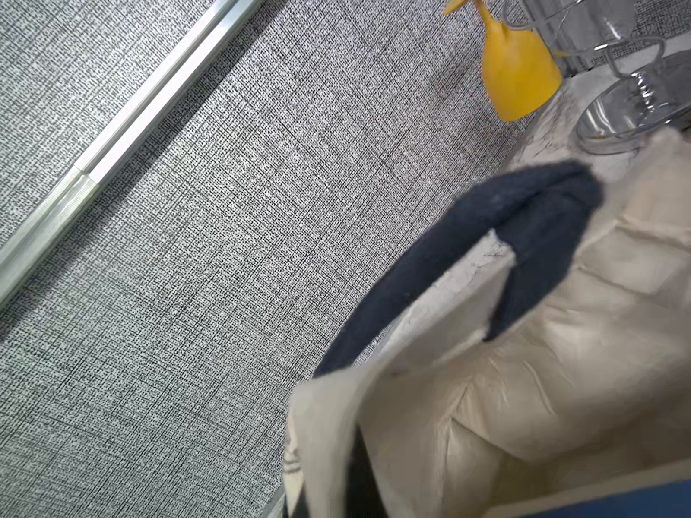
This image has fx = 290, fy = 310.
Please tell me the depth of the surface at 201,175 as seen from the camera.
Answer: Roughly 39.9 centimetres.
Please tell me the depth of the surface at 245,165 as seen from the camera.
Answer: Roughly 42.2 centimetres.
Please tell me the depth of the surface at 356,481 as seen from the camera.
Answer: Roughly 6.4 centimetres.
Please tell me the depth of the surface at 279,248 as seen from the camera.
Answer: Roughly 45.5 centimetres.
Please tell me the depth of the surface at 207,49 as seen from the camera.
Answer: Roughly 36.2 centimetres.
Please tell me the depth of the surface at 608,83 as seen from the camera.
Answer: Roughly 48.9 centimetres.
